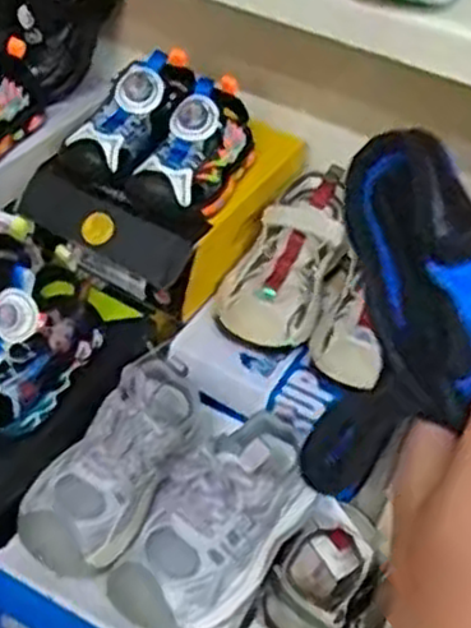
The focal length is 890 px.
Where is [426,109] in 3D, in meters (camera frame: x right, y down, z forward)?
(0.216, -0.234, 1.026)

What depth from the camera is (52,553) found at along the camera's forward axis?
2.297ft

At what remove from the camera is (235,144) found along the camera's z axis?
2.798 feet

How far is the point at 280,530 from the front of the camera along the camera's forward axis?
2.436 ft

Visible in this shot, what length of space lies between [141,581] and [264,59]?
60.4 centimetres

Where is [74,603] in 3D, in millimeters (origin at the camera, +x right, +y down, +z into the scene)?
(-123, 218, 693)

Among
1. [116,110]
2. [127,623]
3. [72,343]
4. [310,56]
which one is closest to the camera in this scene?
[127,623]

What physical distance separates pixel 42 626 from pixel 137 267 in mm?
322

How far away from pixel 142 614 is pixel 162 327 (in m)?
0.28

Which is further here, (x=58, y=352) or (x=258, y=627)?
(x=258, y=627)

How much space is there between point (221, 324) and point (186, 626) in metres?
0.29

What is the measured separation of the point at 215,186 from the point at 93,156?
0.12m

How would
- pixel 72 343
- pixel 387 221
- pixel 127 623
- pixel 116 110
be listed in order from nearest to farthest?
pixel 387 221 → pixel 127 623 → pixel 72 343 → pixel 116 110

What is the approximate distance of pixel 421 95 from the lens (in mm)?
1024

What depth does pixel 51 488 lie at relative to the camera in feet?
2.33

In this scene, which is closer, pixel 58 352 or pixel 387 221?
pixel 387 221

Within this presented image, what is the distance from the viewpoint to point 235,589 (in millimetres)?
697

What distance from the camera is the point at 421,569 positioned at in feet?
0.89

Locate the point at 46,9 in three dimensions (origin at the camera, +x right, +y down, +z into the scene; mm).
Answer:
(-198, -320, 901)

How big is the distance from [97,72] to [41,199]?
18.2cm

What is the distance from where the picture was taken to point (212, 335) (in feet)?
2.84

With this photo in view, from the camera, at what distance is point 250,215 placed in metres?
0.91
